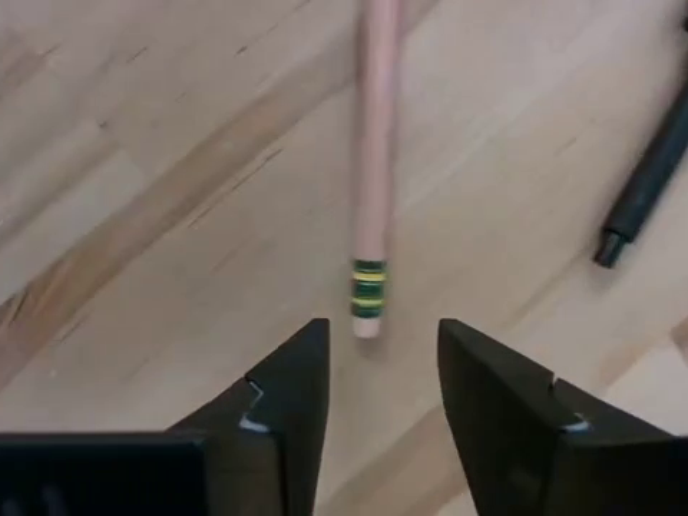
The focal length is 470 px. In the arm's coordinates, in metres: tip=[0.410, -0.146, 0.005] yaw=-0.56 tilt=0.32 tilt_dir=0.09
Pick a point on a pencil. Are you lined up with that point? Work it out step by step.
Pencil: at (370, 220)
Spot straight below the gripper: (379, 330)
Error right in the image ≈ -0.002 m
Error up in the image ≈ 0.028 m
Image right, in the arm's axes = (cos(yaw), sin(yaw)) = (cos(-0.56), sin(-0.56)) = (0.847, -0.531)
Image up, in the arm's axes = (-sin(yaw), cos(yaw)) = (0.531, 0.847)
Move = error right × image right + error up × image up = -0.002 × (0.847, -0.531) + 0.028 × (0.531, 0.847) = (0.013, 0.025) m
Target = tip + move = (0.410, -0.146) + (0.013, 0.025) = (0.423, -0.121) m
Distance to move = √(0.013² + 0.025²) = 0.028 m
Lined up (within 0.02 m)? 0.028 ≥ 0.02, so no
